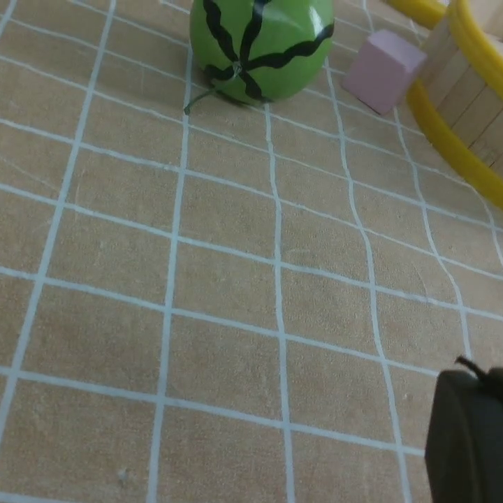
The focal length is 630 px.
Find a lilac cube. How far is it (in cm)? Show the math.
Position in the image: (387, 63)
Edges: (363, 101), (403, 39)
Size in the image = √((403 - 363)² + (101 - 39)²) = 74 px
True size ≈ 4.6 cm
Distance from the camera = focal length × true size / size in the image = 630 × 4.6 / 74 = 39.2 cm
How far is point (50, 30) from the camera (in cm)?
32.5
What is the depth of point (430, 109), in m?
0.420
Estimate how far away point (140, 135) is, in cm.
30.1
